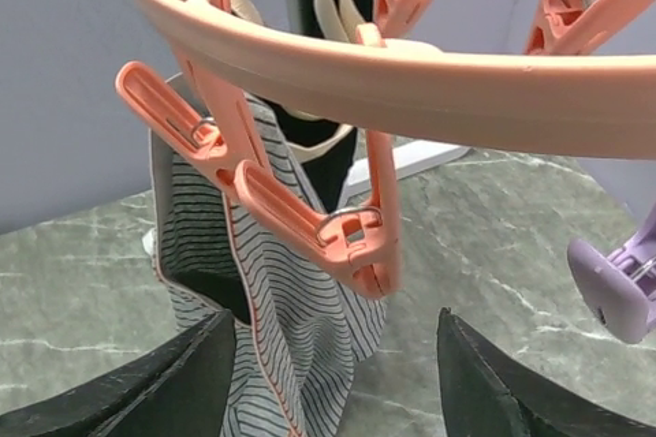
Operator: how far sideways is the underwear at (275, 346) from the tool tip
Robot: 0.036 m left to line up with the underwear at (275, 346).
